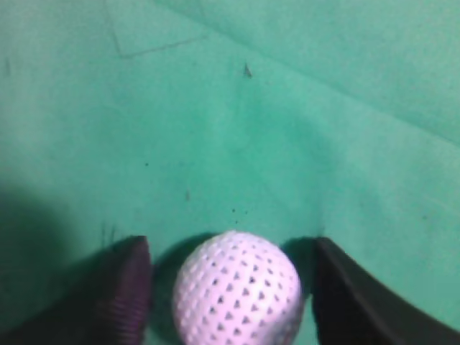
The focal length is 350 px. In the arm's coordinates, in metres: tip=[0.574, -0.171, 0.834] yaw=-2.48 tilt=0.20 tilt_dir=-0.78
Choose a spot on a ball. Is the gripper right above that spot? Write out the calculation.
Ball: pixel (238, 292)
Where the gripper would land: (228, 233)
Offset right in the image ≈ 0.003 m
Offset up in the image ≈ -0.006 m
Image right, in the arm's axes = (cos(yaw), sin(yaw)) = (cos(-2.48), sin(-2.48)) = (-0.789, -0.614)
Image up, in the arm's axes = (-sin(yaw), cos(yaw)) = (0.614, -0.789)
Move = offset right * image right + offset up * image up = 0.003 * (-0.789, -0.614) + (-0.006) * (0.614, -0.789) = (-0.006, 0.003) m
New position = tip + move = (0.574, -0.171) + (-0.006, 0.003) = (0.568, -0.168) m
Distance to move = sqrt((-0.006)^2 + 0.003^2) = 0.007 m
Lined up (within 0.02 m)? 0.007 < 0.02, so yes
